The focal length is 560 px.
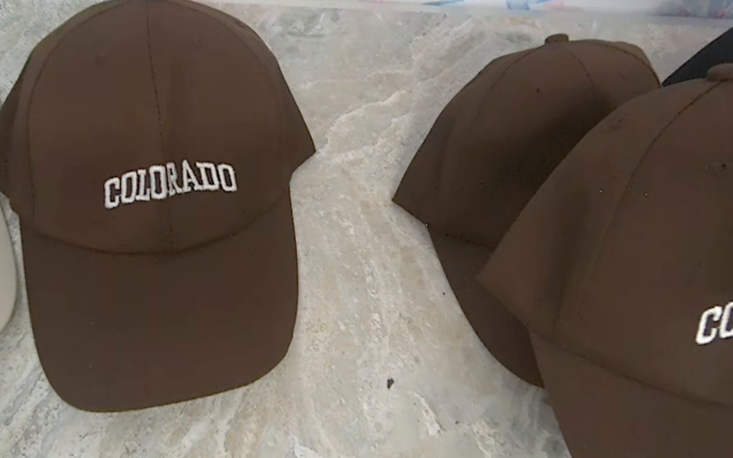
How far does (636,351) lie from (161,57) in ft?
0.90

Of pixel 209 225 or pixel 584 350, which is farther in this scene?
pixel 209 225

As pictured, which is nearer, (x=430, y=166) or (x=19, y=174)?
(x=19, y=174)

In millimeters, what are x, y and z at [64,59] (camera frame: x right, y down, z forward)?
(-166, -87, 299)

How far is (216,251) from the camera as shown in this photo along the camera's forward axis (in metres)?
0.33

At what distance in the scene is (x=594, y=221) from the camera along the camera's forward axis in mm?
269

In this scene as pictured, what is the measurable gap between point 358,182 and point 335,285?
0.08m

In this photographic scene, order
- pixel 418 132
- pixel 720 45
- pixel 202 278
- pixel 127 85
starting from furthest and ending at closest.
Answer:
pixel 720 45 → pixel 418 132 → pixel 202 278 → pixel 127 85

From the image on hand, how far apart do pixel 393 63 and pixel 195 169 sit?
0.699 feet

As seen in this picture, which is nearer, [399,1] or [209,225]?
[209,225]

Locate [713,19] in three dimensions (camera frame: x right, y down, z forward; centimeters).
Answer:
(37.0, -21.1, 61.0)

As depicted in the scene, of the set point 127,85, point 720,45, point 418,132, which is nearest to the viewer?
point 127,85

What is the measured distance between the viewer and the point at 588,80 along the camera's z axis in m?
0.35

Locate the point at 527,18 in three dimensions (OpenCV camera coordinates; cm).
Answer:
(14.8, -18.4, 52.3)

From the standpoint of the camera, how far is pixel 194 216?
31.7 centimetres

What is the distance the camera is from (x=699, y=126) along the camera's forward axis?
0.26 metres

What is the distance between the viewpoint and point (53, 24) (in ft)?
1.35

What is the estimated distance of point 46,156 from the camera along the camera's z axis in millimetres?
308

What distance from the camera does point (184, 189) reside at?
31.3cm

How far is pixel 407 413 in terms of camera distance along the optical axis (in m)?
0.35

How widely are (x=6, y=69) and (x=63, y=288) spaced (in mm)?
177

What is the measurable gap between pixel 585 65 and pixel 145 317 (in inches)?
11.83

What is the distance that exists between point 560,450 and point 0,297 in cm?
34.2
